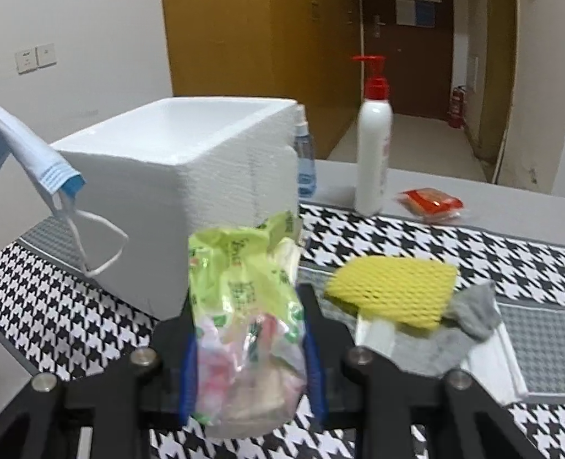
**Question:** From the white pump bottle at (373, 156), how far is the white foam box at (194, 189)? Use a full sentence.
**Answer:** The distance from the white pump bottle at (373, 156) to the white foam box at (194, 189) is 10.1 inches.

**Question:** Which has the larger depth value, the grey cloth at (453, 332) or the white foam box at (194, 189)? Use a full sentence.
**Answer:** Depth comparison of the grey cloth at (453, 332) and the white foam box at (194, 189): the farther is the grey cloth.

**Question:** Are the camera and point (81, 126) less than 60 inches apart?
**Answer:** Yes.

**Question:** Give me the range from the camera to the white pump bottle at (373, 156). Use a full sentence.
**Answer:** In this image, the depth of the white pump bottle at (373, 156) is roughly 15.1 inches.

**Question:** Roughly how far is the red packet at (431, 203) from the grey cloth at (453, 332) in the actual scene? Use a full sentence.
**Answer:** The straight-line distance between the red packet at (431, 203) and the grey cloth at (453, 332) is 8.2 inches.

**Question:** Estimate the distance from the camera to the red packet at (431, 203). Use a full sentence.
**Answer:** The red packet at (431, 203) appears at a camera distance of 16.2 inches.

